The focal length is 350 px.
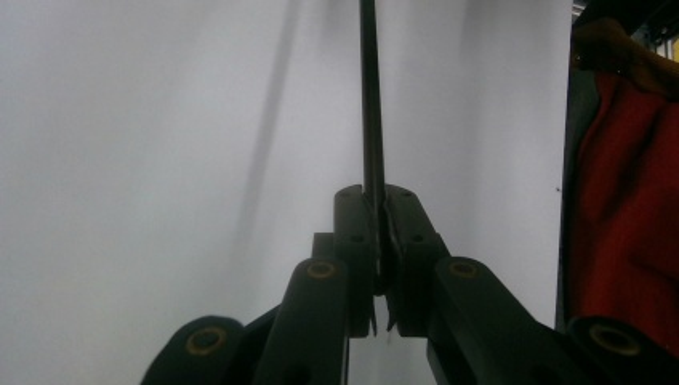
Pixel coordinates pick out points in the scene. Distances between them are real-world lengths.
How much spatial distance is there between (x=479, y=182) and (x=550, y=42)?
0.106 meters

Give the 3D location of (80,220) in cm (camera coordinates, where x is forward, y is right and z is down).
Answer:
(14.2, -10.7, 1.2)

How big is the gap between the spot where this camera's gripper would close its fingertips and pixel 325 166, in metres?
0.057

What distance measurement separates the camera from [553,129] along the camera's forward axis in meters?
0.189

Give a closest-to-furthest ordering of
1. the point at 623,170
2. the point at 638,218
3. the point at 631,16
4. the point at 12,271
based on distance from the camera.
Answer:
the point at 12,271, the point at 638,218, the point at 623,170, the point at 631,16

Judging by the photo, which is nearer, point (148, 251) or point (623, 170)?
point (148, 251)

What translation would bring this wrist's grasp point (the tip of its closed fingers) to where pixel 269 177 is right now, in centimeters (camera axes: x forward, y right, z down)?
(4.6, -4.2, -1.4)

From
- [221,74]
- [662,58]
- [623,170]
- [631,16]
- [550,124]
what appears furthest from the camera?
[631,16]

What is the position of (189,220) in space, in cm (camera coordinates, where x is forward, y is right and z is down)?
(14.8, -6.4, 1.2)

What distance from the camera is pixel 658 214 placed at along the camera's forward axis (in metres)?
0.208

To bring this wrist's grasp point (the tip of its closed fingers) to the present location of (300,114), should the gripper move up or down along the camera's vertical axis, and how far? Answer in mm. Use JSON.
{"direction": "up", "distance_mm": 45}

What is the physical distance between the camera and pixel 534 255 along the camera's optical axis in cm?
16.7

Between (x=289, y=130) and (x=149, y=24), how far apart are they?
8.8cm

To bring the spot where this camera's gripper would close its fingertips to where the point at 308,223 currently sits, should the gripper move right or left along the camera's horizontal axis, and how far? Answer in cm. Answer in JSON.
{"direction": "left", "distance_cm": 2.4}

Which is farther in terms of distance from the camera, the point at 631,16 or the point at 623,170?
the point at 631,16

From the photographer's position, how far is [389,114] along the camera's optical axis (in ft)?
0.580

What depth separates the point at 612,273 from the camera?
0.216 metres

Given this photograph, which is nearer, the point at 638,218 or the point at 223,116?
the point at 223,116

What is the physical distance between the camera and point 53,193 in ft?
0.470

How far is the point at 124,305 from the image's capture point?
0.446 feet

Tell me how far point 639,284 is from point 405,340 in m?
0.171

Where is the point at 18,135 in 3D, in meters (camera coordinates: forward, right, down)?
(0.147, -0.137, -0.024)

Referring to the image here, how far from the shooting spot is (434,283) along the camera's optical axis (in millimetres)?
72

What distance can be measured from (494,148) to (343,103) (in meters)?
0.082

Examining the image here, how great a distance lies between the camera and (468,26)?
7.89 inches

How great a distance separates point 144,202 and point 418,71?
0.489ft

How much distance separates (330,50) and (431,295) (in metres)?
0.146
